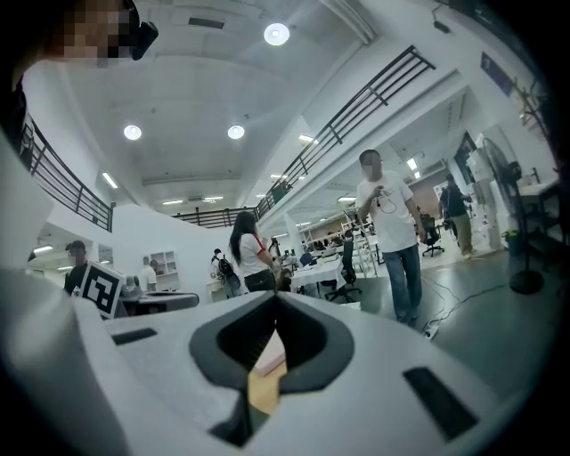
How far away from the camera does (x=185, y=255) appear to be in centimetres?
341.7

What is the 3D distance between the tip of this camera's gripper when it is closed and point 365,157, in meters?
1.449

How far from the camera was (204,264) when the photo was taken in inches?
145.03

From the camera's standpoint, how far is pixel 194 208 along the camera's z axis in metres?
7.062

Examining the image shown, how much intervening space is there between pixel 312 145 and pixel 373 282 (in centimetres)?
360.4

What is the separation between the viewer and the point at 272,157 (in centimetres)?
492.0

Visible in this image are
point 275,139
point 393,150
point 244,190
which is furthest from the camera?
point 244,190

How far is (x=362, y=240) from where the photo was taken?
2.981 m

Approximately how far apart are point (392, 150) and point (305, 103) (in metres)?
2.625

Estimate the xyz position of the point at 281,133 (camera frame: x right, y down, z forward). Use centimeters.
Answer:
(12.5, -315.2, 393.6)

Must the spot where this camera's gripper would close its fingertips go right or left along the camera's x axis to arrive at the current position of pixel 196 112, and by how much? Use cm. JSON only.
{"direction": "left", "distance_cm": 233.4}

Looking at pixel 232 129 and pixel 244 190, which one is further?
pixel 244 190

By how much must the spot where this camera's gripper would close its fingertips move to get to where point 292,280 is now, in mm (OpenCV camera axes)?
(204, 662, 1654)

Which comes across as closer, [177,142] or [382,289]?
[382,289]

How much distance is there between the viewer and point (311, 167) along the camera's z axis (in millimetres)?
3448

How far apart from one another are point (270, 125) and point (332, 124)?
228.9 centimetres

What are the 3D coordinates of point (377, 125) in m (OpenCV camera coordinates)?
(1.700, -1.765, 1.661)

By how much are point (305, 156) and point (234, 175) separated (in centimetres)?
402.5

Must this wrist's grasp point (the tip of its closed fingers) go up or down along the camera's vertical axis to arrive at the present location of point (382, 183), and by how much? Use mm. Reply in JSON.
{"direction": "up", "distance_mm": 481}

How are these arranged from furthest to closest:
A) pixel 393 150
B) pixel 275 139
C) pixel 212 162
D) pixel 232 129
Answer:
pixel 212 162, pixel 275 139, pixel 232 129, pixel 393 150

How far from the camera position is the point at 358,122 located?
2.105 meters

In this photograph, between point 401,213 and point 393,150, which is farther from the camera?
point 393,150

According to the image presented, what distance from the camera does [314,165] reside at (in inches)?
131.17

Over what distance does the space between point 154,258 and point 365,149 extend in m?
5.454

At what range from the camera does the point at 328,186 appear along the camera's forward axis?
11.921 ft

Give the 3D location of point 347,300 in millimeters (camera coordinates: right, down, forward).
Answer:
(885, 926, 1477)

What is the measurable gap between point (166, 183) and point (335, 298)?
24.391ft
